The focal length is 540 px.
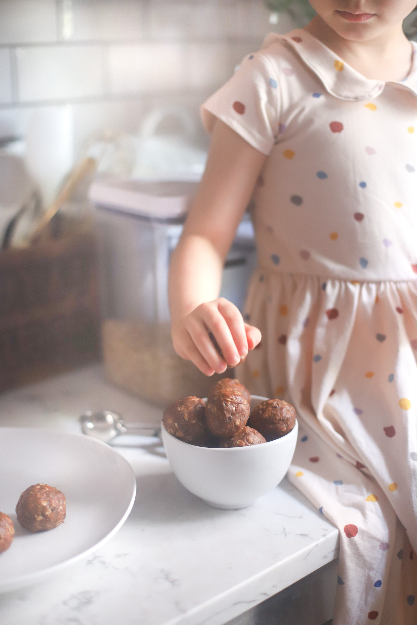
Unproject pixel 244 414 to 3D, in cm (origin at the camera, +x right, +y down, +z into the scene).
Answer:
(3, 8, 43)

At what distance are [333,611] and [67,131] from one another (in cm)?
67

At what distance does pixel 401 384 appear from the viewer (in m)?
0.52

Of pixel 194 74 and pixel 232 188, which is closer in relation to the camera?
pixel 232 188

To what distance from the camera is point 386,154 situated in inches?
21.0

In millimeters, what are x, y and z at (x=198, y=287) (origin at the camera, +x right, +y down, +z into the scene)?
(-9, -23, 509)

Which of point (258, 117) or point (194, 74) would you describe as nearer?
point (258, 117)

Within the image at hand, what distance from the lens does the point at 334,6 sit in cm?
50

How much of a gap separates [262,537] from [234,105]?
1.31 feet

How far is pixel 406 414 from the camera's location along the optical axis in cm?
50

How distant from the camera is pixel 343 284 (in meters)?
0.56

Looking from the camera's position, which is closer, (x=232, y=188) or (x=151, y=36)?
(x=232, y=188)

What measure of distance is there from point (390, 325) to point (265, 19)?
53cm

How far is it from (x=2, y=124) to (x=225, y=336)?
0.52 m

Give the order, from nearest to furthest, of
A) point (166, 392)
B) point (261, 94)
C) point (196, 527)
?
point (196, 527)
point (261, 94)
point (166, 392)

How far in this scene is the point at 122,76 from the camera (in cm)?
83

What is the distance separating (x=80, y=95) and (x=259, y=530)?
0.65 meters

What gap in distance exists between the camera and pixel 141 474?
1.71 feet

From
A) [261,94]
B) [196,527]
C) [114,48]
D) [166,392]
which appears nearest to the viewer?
[196,527]

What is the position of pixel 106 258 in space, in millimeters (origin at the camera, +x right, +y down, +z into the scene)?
(-135, -71, 715)

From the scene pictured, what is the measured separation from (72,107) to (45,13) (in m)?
0.12

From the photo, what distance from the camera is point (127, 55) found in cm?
83

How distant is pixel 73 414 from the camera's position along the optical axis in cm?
66
